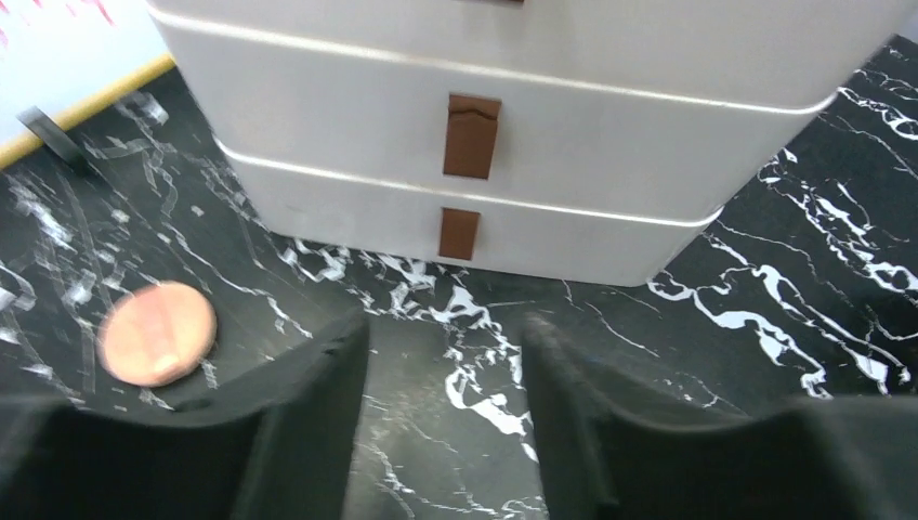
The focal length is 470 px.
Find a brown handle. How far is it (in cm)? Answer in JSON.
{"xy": [473, 111], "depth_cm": 18.1}
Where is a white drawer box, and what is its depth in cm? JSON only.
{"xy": [326, 206], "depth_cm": 25.9}
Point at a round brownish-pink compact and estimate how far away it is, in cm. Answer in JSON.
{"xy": [157, 329], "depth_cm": 25.9}
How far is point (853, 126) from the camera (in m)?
0.381
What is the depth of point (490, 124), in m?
0.183
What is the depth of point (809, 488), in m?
0.037
